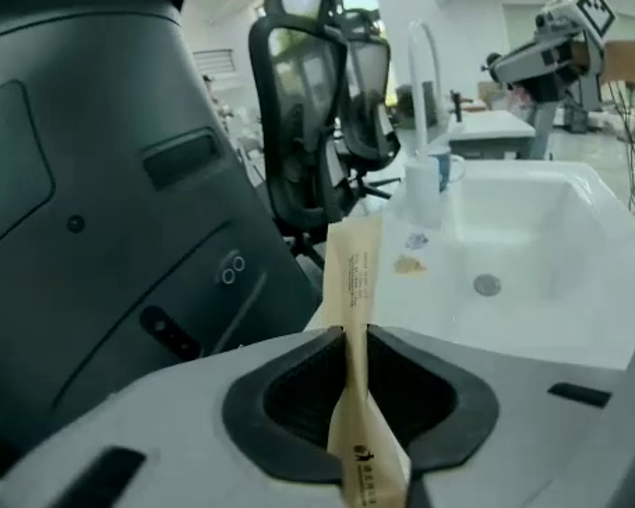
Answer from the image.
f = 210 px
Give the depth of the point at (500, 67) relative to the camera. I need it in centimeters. 12.8 cm.
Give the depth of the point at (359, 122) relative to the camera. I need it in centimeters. 92.4 cm.
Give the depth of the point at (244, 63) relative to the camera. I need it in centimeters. 443.4 cm.
